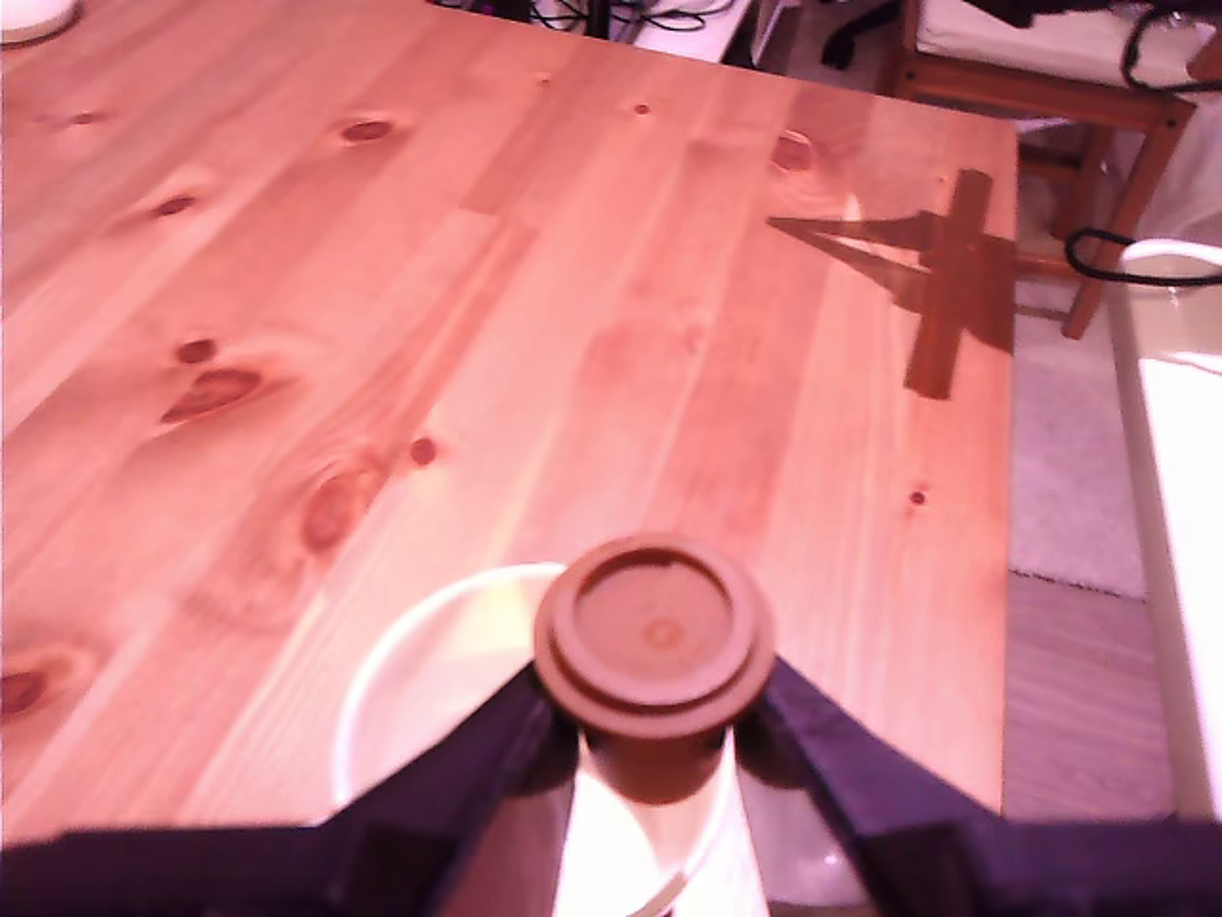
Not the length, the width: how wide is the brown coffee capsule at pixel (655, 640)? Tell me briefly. Looks like 27 mm.
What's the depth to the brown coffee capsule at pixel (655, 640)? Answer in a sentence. It's 105 mm away.
